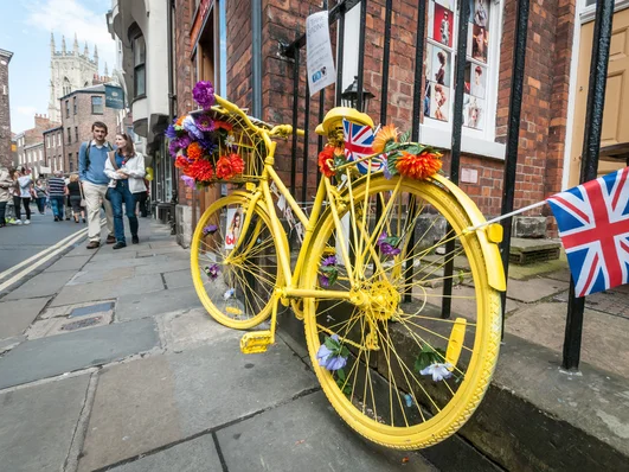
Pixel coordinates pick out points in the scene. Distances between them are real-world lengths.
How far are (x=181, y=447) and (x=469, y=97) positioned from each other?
12.3 feet

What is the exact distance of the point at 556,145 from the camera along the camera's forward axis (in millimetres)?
3594

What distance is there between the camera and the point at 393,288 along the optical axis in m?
1.05

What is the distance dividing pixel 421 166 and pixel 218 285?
233cm

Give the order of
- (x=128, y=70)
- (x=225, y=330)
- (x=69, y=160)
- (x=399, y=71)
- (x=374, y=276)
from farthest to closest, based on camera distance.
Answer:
(x=69, y=160) > (x=128, y=70) > (x=399, y=71) > (x=225, y=330) > (x=374, y=276)

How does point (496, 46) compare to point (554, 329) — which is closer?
point (554, 329)

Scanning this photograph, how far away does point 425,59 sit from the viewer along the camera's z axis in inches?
121

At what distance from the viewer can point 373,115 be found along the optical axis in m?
2.74

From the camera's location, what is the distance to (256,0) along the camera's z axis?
2.33m

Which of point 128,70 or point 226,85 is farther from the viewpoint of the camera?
point 128,70

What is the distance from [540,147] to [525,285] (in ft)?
7.91

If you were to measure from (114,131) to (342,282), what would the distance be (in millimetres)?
42925

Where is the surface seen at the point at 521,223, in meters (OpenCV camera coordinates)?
(2.08, -0.13, 3.30)

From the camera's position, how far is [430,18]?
310cm

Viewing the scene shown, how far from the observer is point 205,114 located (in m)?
1.85

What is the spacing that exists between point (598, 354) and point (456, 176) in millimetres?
776

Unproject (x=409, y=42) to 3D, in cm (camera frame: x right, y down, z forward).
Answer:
(80, -163, 280)

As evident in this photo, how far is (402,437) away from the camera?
91 cm

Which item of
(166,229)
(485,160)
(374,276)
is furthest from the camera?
(166,229)

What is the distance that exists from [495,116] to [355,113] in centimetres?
309

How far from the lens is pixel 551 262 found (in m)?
2.61

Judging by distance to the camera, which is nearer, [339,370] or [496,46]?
[339,370]

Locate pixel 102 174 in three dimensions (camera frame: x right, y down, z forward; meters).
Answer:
(-3.03, -0.88, 4.92)
